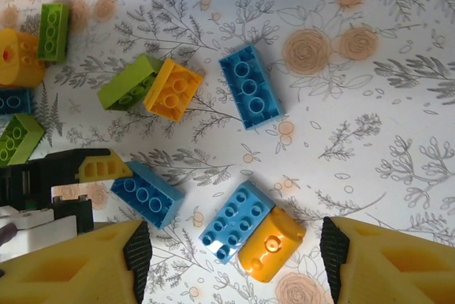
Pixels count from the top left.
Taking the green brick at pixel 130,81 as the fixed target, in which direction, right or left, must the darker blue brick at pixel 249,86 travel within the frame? left
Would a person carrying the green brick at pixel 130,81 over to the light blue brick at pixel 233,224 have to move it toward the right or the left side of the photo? right
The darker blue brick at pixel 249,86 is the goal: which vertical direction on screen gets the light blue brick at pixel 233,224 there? up
